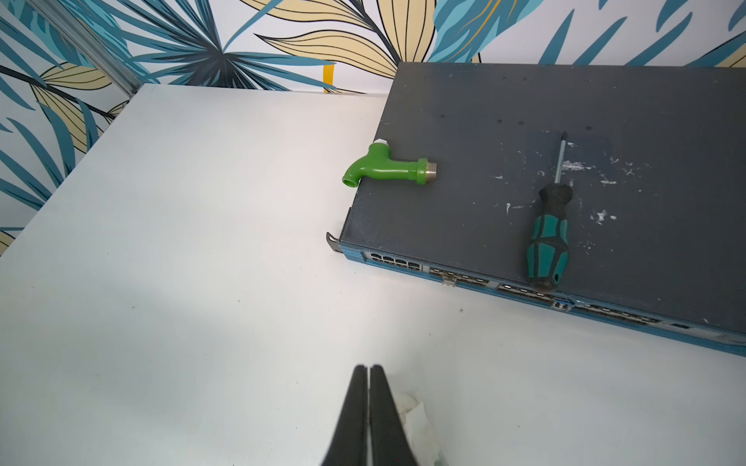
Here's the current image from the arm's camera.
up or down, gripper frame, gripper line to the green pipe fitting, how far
15 mm up

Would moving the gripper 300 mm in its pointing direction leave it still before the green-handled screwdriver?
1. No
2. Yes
1

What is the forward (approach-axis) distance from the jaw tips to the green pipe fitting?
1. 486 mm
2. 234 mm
2

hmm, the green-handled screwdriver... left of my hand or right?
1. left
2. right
2

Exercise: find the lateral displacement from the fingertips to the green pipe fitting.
9 mm right

